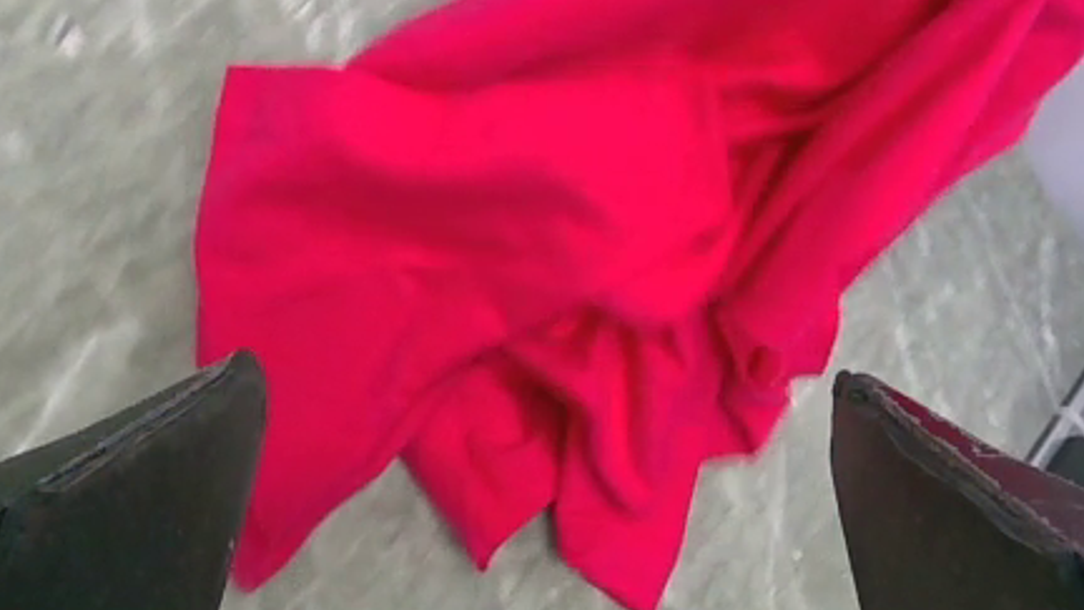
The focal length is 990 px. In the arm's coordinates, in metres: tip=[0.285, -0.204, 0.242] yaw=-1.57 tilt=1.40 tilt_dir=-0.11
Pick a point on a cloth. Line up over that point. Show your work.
Cloth: pixel (533, 252)
Where the gripper would land: (186, 595)
Gap right in the image ≈ 0.069 m
Gap up in the image ≈ 0.105 m
Image right, in the arm's axes = (cos(yaw), sin(yaw)) = (cos(-1.57), sin(-1.57)) = (0.001, -1.000)
Image up, in the arm's axes = (-sin(yaw), cos(yaw)) = (1.000, 0.001)
Move = gap right × image right + gap up × image up = 0.069 × (0.001, -1.000) + 0.105 × (1.000, 0.001) = (0.105, -0.069) m
New position = tip + move = (0.285, -0.204) + (0.105, -0.069) = (0.390, -0.273) m
Length of the move = √(0.105² + (-0.069)²) = 0.126 m
Lined up to begin with (within 0.02 m)? 0.126 ≥ 0.02, so no
